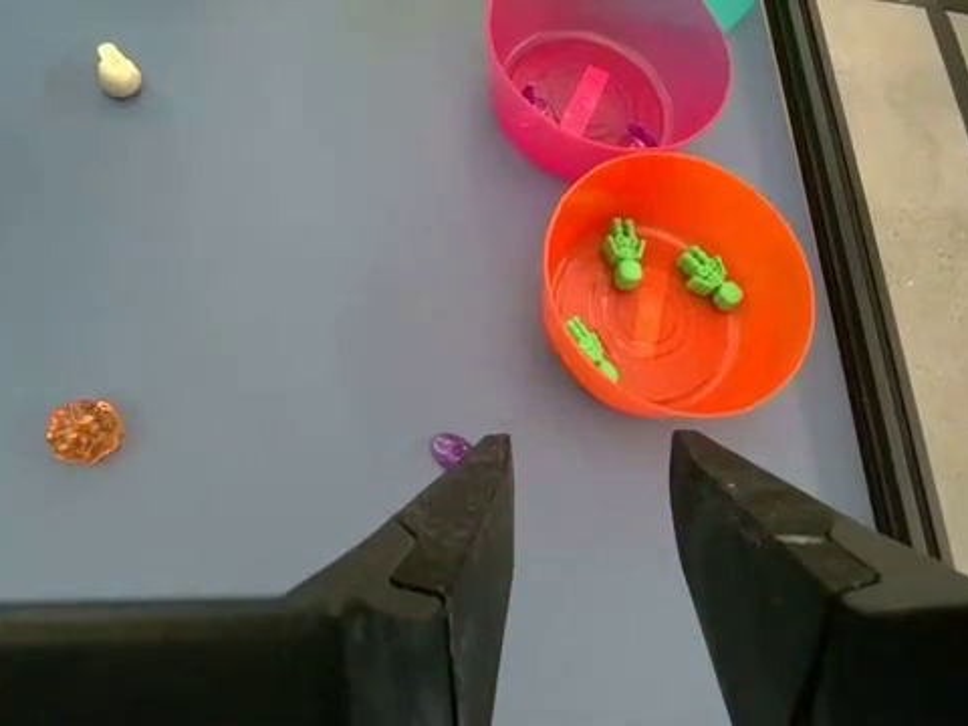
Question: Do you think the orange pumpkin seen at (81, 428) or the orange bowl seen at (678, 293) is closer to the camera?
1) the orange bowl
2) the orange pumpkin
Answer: 2) the orange pumpkin

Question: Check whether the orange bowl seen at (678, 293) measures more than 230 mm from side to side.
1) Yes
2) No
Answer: 2) No

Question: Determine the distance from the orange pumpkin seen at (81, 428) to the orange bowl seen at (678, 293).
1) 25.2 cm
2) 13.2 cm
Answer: 1) 25.2 cm

